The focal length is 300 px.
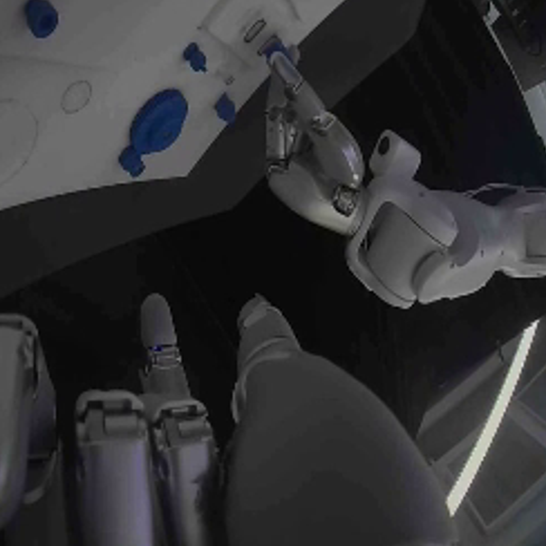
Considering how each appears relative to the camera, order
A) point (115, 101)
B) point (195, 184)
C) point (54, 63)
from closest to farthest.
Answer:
1. point (54, 63)
2. point (115, 101)
3. point (195, 184)

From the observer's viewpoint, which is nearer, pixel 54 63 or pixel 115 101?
pixel 54 63

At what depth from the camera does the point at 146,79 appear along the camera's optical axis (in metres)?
0.22

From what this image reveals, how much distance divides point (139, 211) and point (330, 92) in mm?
440

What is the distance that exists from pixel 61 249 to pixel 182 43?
0.751 feet

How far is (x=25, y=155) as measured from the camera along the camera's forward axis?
165mm

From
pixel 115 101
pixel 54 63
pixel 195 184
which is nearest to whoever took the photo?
pixel 54 63

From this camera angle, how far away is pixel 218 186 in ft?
1.98

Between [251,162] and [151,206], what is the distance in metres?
0.27

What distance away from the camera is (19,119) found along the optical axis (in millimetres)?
141

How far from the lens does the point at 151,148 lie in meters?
0.27

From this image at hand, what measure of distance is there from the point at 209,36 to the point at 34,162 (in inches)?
6.33

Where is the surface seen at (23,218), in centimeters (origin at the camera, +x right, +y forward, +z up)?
(-21.4, 20.9, 5.2)

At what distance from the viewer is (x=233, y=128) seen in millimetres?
437

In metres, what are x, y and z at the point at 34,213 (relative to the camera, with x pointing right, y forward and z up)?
(-0.209, 0.219, 0.055)

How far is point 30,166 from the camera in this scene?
0.17 meters

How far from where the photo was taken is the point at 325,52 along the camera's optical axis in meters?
0.43

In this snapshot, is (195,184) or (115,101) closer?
(115,101)

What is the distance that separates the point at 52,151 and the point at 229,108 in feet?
0.66

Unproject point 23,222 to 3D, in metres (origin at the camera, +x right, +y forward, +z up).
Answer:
(-0.217, 0.212, 0.049)

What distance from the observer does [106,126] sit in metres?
0.22

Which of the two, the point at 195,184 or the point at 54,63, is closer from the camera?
the point at 54,63

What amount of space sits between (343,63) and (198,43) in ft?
1.22
